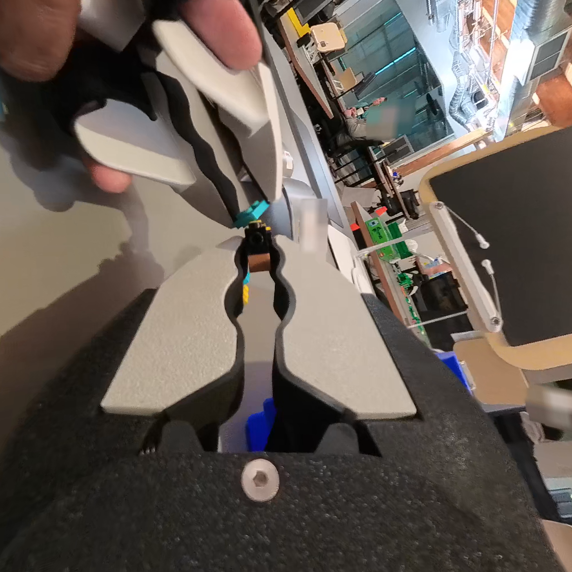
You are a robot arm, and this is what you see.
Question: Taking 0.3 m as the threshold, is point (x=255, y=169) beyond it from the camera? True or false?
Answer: false

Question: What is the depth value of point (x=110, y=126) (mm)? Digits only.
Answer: 114

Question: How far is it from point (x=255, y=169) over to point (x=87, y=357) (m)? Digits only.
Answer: 0.096

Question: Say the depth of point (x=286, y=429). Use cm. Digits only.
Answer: 17.8

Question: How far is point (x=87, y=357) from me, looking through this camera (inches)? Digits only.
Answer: 2.8

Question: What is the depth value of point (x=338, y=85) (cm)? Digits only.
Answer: 447.9

